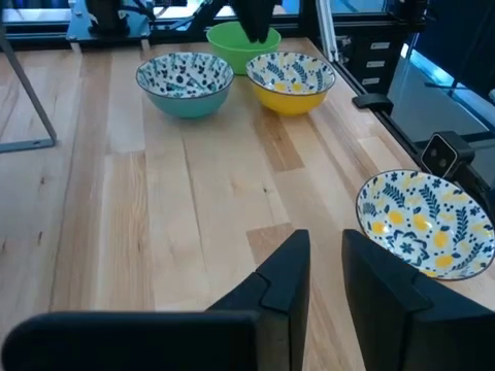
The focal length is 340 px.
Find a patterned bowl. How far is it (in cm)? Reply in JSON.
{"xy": [424, 221], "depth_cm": 33.6}
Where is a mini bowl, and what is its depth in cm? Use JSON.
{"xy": [293, 77], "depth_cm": 50.0}
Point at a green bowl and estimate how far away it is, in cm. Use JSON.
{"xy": [236, 51], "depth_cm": 50.8}
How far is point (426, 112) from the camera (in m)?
2.12
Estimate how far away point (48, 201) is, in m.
0.33
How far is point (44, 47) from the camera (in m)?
0.54
